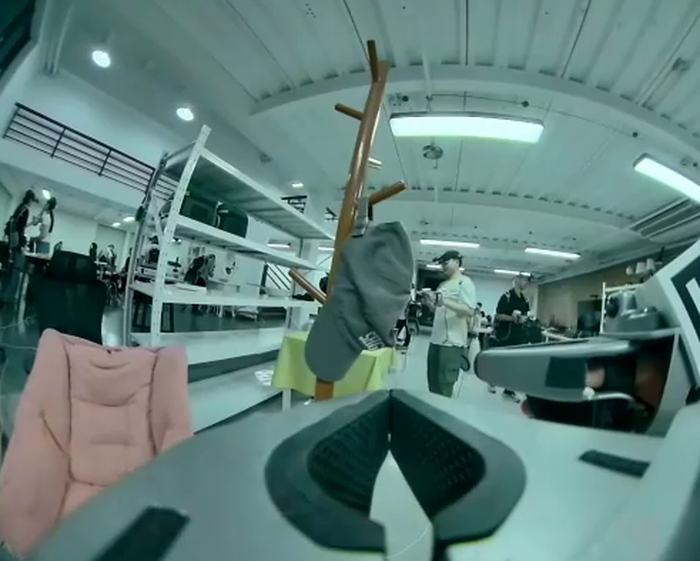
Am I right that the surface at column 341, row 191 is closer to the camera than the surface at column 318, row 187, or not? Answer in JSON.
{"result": false}
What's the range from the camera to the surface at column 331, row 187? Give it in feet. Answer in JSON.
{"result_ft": 10.5}
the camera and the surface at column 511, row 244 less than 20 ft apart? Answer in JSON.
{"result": true}
